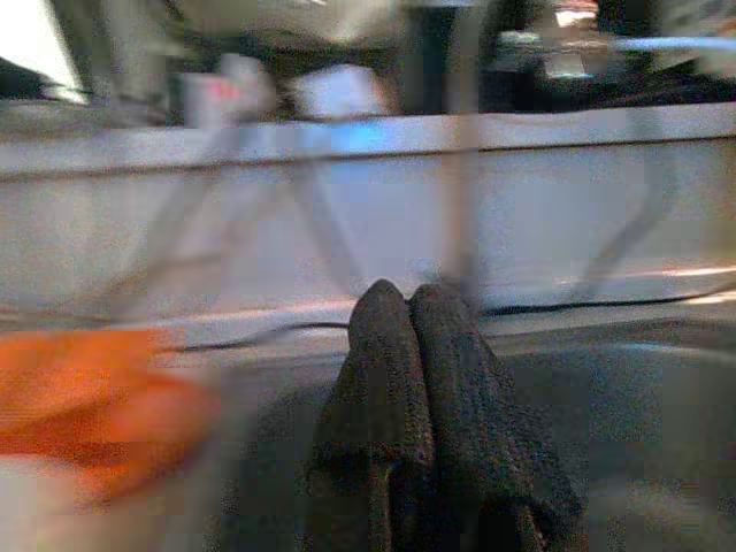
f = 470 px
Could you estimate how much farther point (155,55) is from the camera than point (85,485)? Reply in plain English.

Just about 0.234 m.

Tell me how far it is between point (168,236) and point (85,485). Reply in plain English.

Roughly 0.259 m in a straight line.

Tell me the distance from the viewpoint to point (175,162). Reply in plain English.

0.459 m or so.

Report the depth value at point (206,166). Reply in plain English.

Roughly 0.464 m from the viewpoint.

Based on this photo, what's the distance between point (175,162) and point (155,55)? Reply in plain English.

Roughly 0.147 m in a straight line.

